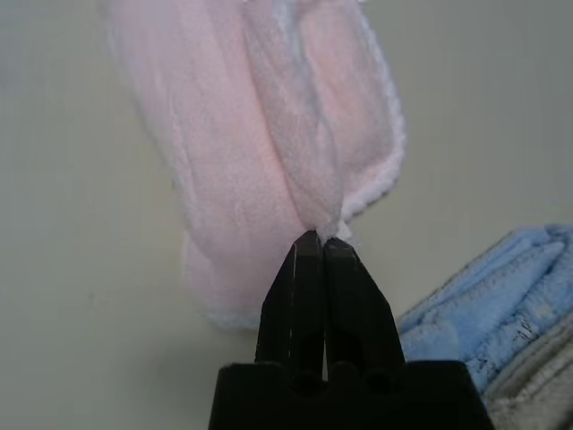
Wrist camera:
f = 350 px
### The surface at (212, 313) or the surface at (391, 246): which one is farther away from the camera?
surface at (391, 246)

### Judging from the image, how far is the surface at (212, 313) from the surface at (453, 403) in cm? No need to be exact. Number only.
10

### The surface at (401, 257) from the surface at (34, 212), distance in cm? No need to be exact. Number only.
17

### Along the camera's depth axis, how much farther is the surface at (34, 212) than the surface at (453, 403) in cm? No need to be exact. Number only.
7

